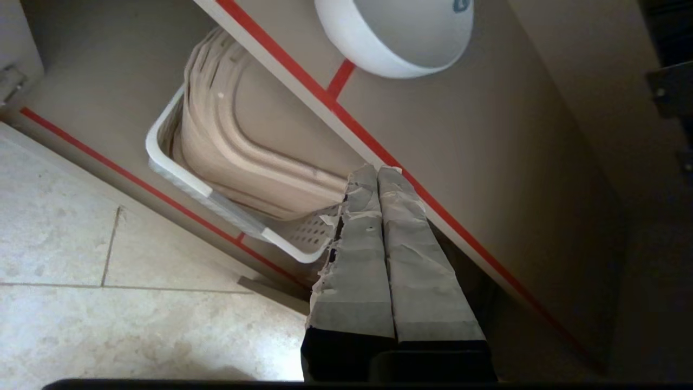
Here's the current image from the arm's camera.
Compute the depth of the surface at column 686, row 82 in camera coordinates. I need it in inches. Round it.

approx. 15 inches

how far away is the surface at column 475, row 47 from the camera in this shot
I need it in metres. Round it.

approx. 0.34 metres

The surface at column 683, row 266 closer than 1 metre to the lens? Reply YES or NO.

YES

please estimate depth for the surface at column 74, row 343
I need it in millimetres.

approx. 549 millimetres

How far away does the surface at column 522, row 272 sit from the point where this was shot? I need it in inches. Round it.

approx. 15 inches

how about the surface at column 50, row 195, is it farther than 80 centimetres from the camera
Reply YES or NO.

NO

